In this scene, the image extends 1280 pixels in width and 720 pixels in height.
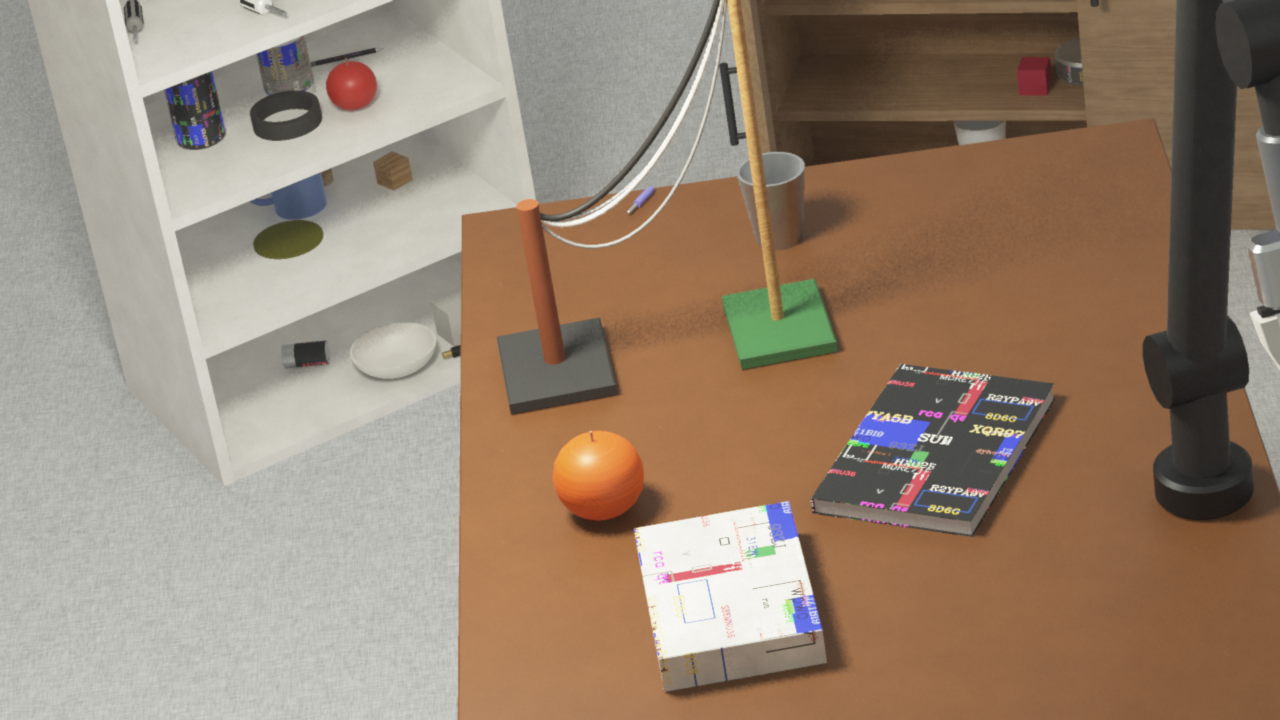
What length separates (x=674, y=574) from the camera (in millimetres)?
3085

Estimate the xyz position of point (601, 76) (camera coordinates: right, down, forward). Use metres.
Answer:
(-0.060, -0.440, 5.556)

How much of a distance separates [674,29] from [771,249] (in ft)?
7.508

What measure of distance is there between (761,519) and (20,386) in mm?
2118

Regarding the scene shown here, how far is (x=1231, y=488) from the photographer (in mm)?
3089

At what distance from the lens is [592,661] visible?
10.029 feet

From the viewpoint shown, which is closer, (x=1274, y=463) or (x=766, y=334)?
(x=766, y=334)

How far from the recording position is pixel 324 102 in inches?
186.40

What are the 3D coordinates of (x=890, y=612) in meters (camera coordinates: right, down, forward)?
(0.214, 0.215, 3.057)

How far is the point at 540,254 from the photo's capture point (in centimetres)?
337.2

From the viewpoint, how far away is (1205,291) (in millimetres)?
2976

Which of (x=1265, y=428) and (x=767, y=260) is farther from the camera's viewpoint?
(x=1265, y=428)

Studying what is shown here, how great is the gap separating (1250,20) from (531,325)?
3.663ft

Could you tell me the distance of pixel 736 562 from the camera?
3.088 metres

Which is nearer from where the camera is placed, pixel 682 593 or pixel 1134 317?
pixel 682 593

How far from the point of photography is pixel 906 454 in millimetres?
3223

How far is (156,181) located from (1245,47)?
2.167 meters
